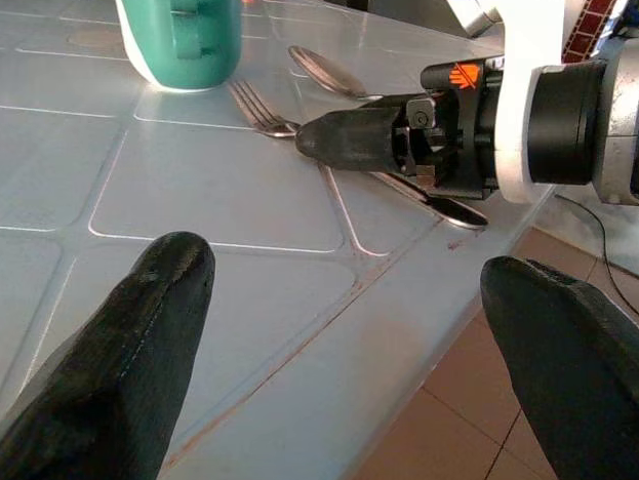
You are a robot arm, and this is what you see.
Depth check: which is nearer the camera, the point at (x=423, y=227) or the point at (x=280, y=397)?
the point at (x=280, y=397)
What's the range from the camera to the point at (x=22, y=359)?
12.4 cm
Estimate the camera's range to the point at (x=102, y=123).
24.5 cm
